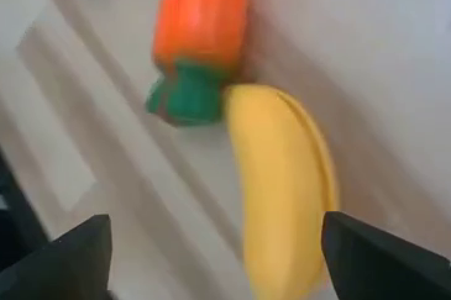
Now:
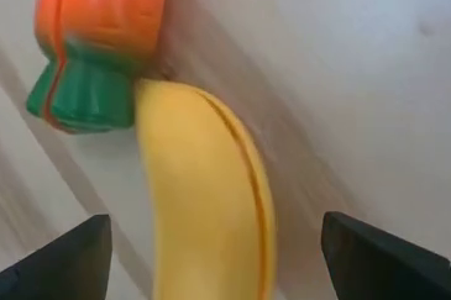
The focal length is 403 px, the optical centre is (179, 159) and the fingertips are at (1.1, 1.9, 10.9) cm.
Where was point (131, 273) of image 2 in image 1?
[225, 237]
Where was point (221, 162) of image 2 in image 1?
[292, 149]
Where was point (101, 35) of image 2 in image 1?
[198, 55]
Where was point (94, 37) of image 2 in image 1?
[193, 57]
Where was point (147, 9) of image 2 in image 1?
[232, 34]
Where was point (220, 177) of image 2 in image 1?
[291, 161]
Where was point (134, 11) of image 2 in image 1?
[222, 36]
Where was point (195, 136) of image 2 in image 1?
[272, 127]
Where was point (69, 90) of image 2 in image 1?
[177, 96]
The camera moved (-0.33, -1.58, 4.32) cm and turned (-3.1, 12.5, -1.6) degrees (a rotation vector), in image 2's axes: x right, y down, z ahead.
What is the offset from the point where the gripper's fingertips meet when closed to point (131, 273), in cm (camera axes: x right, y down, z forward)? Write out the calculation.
Match in image 1: (225, 237)
Lens distortion: small
Corrected for the turn = (225, 237) rotated by (3.1, -12.5, 1.6) degrees = (135, 214)
Parallax in y = 214 − 273 = -59 px
Pixels from centre = 214 − 159 = 55 px
Depth = (focal length × move down − pixels from centre × move ahead) ÷ parallax = (403 × (-1.58) − 55 × 4.32) ÷ (-59) = (-636.74 − 237.6) ÷ (-59) = -874.34 ÷ (-59) = 14.8 cm
Right of the camera = (x − centre x) × depth ÷ focal length = (131 − 179) × 14.8 ÷ 403 = -1.8 cm
Down from the camera = (y − centre y) × depth ÷ focal length = (273 − 159) × 14.8 ÷ 403 = 4.2 cm
Offset = (right, down, depth) − fingertips = (-1.8, 4.2, 14.8) − (1.1, 1.9, 10.9) = (-2.9, 2.3, 3.9) cm
Would the fingertips close on that exact spot? no
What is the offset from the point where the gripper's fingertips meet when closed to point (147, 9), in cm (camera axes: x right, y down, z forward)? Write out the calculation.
Match in image 1: (232, 34)
Lens distortion: small
Corrected for the turn = (232, 34) rotated by (3.1, -12.5, 1.6) degrees = (148, 11)
Parallax in y = 11 − 9 = 2 px, too small to triangulate
Depth by eye ≈ 11.8 cm
Right of the camera = (x − centre x) × depth ÷ focal length = (147 − 179) × 11.8 ÷ 403 = -0.9 cm
Down from the camera = (y − centre y) × depth ÷ focal length = (9 − 159) × 11.8 ÷ 403 = -4.4 cm
Offset = (right, down, depth) − fingertips = (-0.9, -4.4, 11.8) − (1.1, 1.9, 10.9) = (-2.0, -6.3, 0.9) cm
Would the fingertips close on that exact spot? no
